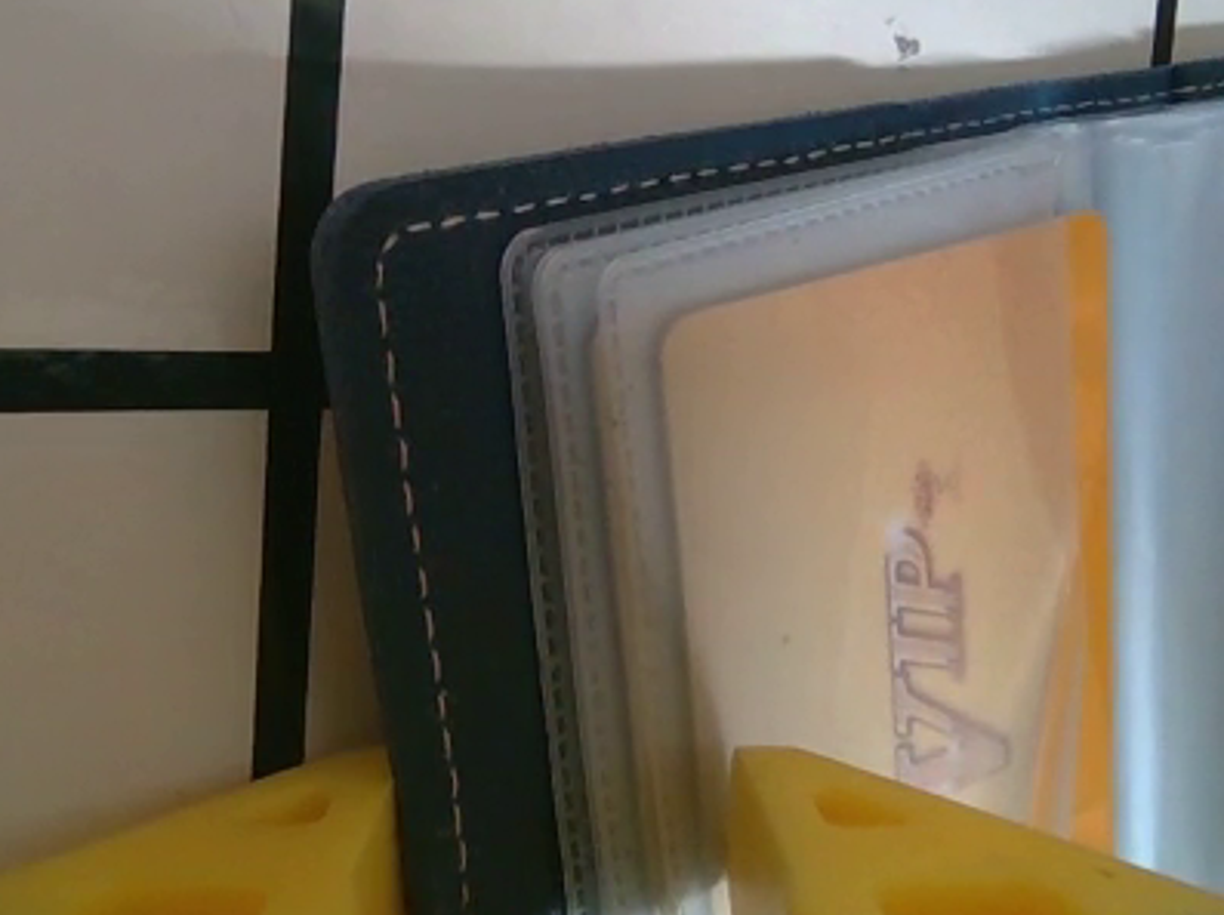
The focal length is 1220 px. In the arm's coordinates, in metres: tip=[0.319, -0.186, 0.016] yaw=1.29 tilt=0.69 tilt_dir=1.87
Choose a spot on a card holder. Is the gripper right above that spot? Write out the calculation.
Card holder: pixel (436, 506)
Going straight down, the gripper lands at: (576, 802)
Offset right in the picture ≈ -0.014 m
Offset up in the picture ≈ 0.025 m
Picture right, in the arm's axes = (cos(yaw), sin(yaw)) = (cos(1.29), sin(1.29)) = (0.277, 0.961)
Picture up, in the arm's axes = (-sin(yaw), cos(yaw)) = (-0.961, 0.277)
Move = offset right × picture right + offset up × picture up = -0.014 × (0.277, 0.961) + 0.025 × (-0.961, 0.277) = (-0.028, -0.007) m
New position = tip + move = (0.319, -0.186) + (-0.028, -0.007) = (0.291, -0.193) m
Distance to move = √((-0.028)² + (-0.007)²) = 0.029 m
Lined up (within 0.02 m)? 0.029 ≥ 0.02, so no
